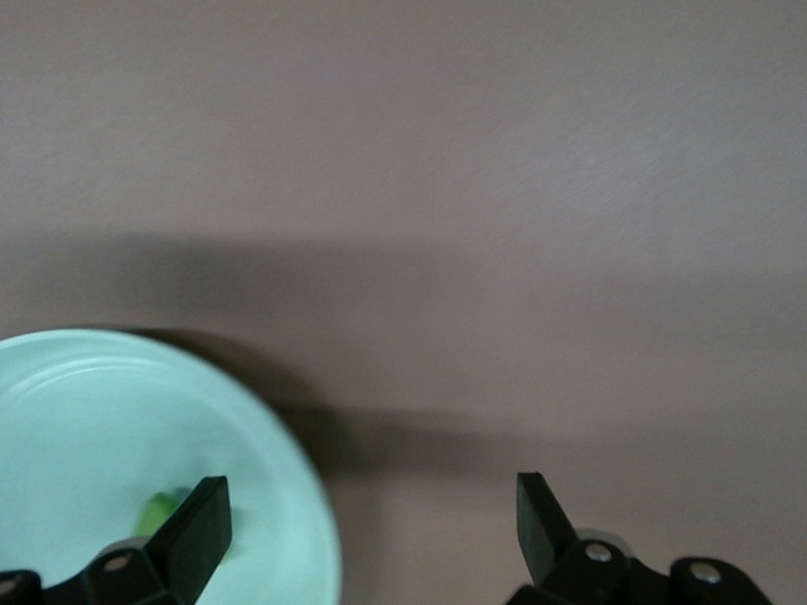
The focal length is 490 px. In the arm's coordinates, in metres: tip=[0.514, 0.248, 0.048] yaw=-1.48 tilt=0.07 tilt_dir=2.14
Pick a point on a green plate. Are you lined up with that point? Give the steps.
Green plate: pixel (102, 429)
Where the gripper would land: (387, 421)
Offset right in the picture ≈ -0.127 m
Offset up in the picture ≈ -0.001 m
Picture right, in the arm's axes = (cos(yaw), sin(yaw)) = (cos(-1.48), sin(-1.48)) = (0.091, -0.996)
Picture up, in the arm's axes = (-sin(yaw), cos(yaw)) = (0.996, 0.091)
Move = offset right * picture right + offset up * picture up = -0.127 * (0.091, -0.996) + (-0.001) * (0.996, 0.091) = (-0.013, 0.126) m
New position = tip + move = (0.514, 0.248) + (-0.013, 0.126) = (0.501, 0.374) m
Length of the move = sqrt((-0.013)^2 + 0.126^2) = 0.127 m
Lined up (within 0.02 m)? 0.127 >= 0.02, so no
